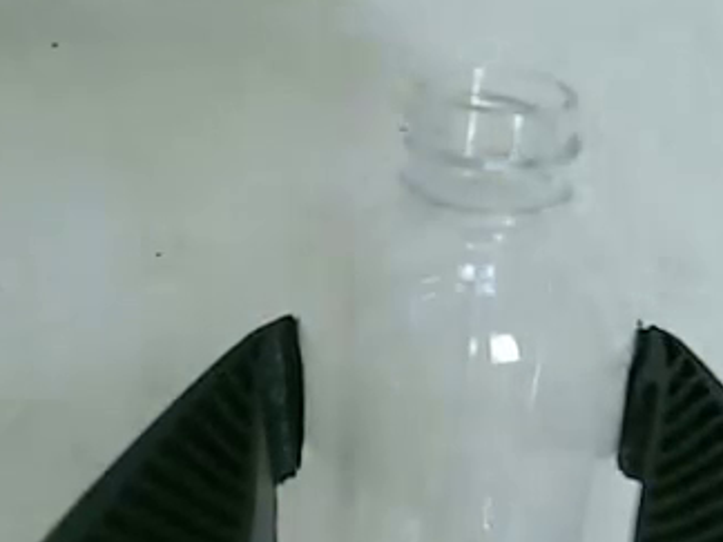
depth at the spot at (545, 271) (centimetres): 17.7
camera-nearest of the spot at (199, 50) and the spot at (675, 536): spot at (675, 536)
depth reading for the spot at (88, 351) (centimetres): 19.7
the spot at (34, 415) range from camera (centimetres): 20.3
